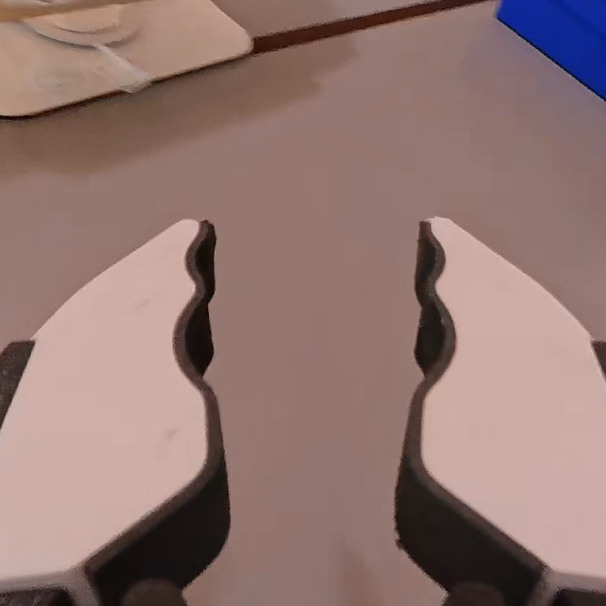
Question: Is the spot at pixel (598, 548) further back in the scene than the spot at pixel (34, 133)? True or false?
Answer: false

Question: I need to know: is the white stand located at (63, 54) over 30 centimetres from the camera? True or false?
Answer: true

Question: Tell me the distance between the spot at pixel (447, 22) and the white stand located at (63, 54). Use centimeters. No need to be exact. Don't use digits.
Answer: thirty-nine centimetres

